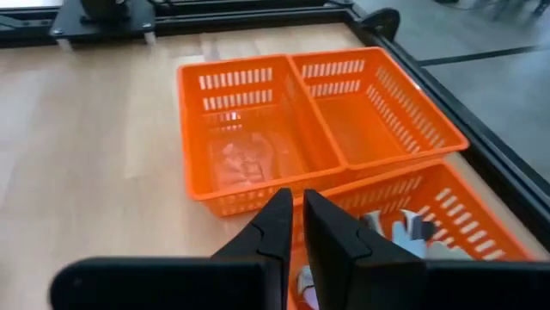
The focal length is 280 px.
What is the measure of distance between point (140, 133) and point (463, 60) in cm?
242.2

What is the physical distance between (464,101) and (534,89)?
583 mm

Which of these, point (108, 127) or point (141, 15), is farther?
point (141, 15)

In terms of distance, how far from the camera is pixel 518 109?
1.701 metres

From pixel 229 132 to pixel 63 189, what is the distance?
0.155 meters

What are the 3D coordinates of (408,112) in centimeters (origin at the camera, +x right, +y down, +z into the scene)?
(13.6, -4.3, 28.0)

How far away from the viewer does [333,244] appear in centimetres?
7.0

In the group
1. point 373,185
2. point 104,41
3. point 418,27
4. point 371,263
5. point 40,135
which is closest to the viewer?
point 371,263

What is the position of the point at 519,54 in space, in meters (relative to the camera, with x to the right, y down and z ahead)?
(1.909, -0.777, 2.141)

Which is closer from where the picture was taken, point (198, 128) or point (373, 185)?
point (373, 185)

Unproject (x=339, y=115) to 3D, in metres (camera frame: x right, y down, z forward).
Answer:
(0.076, -0.045, 0.320)

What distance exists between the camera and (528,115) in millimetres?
1671

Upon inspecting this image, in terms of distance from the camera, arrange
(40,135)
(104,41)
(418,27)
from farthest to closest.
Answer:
(418,27)
(104,41)
(40,135)

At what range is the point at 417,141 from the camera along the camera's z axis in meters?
0.271

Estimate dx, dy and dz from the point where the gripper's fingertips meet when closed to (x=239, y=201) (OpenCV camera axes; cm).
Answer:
(-3.6, 1.6, 9.8)

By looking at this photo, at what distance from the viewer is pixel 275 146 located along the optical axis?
0.283 m

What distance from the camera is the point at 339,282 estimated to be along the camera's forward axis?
0.220ft

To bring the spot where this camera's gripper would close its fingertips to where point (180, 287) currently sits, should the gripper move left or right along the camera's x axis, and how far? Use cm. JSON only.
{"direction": "left", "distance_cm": 2.2}

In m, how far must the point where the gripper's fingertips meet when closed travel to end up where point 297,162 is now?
0.163

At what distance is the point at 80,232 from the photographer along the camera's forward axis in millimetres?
216

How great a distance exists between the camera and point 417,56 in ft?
6.683

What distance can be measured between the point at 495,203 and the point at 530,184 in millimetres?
35

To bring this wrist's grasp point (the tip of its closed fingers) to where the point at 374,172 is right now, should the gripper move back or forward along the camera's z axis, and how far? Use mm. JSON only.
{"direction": "forward", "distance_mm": 100}

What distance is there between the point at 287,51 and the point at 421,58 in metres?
2.018

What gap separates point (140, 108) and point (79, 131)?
6.3cm

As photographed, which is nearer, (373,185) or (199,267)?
(199,267)

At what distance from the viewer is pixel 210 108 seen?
301 mm
